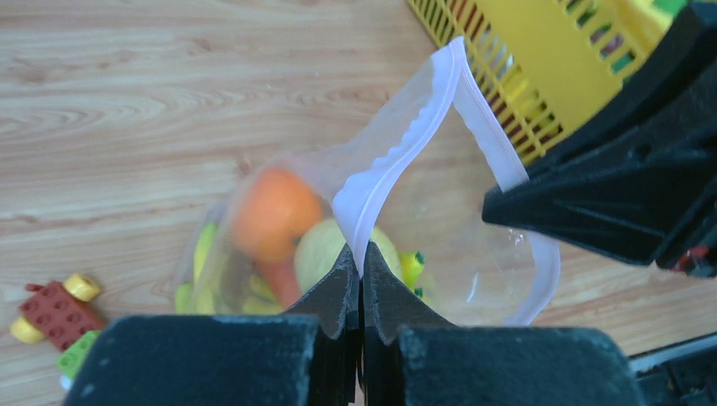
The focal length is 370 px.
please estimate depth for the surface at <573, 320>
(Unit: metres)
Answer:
0.423 m
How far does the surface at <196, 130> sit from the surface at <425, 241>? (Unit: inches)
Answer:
11.5 in
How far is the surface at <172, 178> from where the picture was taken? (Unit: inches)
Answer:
15.5 in
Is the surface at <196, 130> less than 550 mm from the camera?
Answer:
Yes
